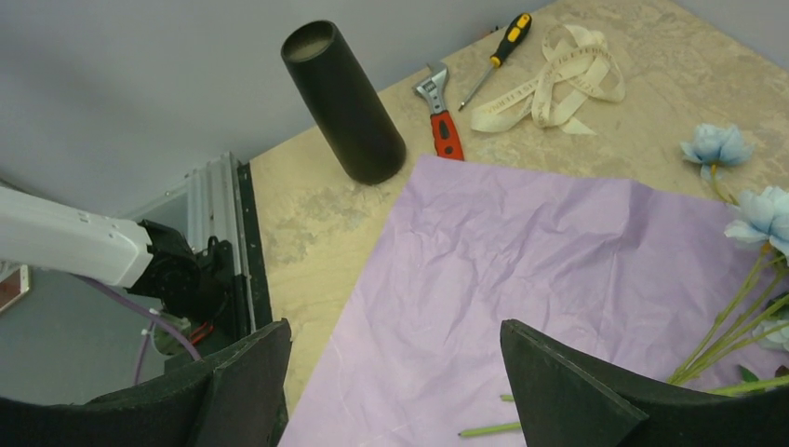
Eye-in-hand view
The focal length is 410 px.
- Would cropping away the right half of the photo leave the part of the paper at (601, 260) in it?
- no
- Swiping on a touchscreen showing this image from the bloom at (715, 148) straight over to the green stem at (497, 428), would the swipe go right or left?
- left
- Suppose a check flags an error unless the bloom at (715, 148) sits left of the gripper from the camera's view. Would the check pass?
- no
